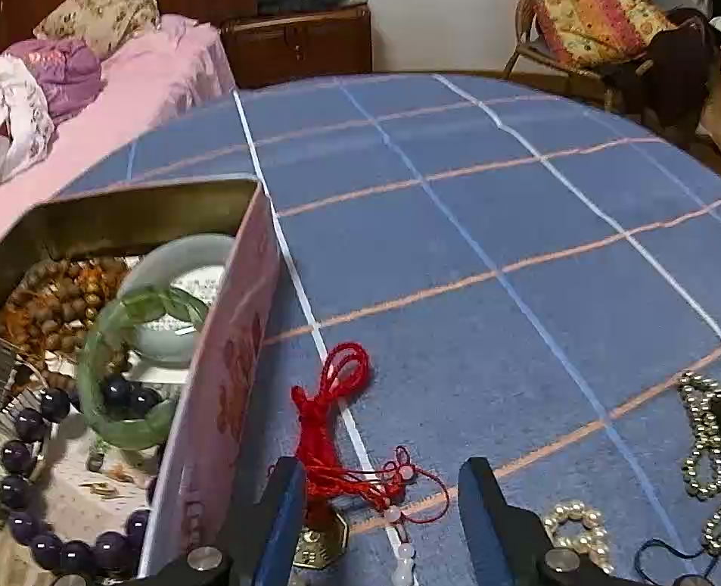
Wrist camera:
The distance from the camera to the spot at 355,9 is 1482 mm.
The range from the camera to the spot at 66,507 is 134 mm.
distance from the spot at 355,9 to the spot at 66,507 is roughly 1754 mm
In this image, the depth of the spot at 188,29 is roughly 1430 mm.
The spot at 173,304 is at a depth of 178 mm.
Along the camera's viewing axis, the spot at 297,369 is 185 mm out.
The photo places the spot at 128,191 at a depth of 213 mm.
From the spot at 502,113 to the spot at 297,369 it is 278 mm.
